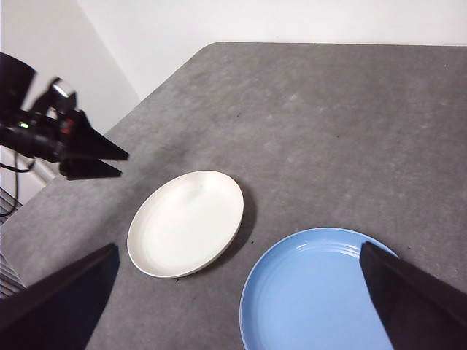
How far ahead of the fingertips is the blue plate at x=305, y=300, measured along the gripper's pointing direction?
0.209 meters
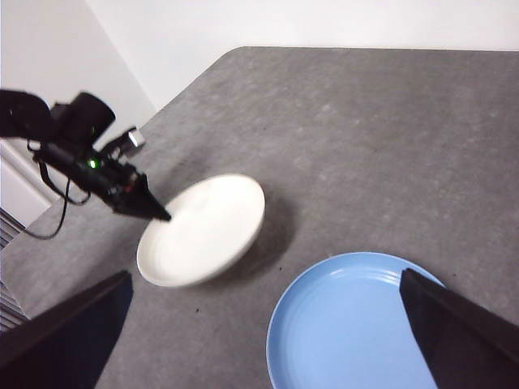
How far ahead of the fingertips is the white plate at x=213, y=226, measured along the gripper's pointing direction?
0.377 meters
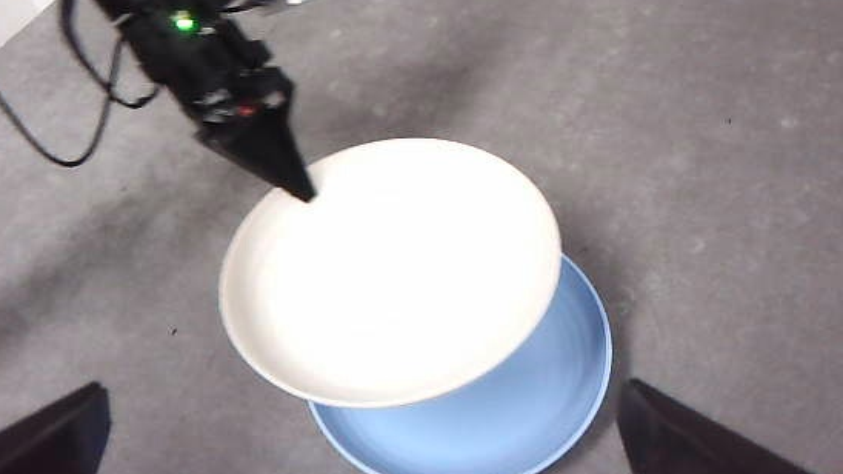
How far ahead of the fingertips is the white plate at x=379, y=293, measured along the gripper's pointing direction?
0.268 meters
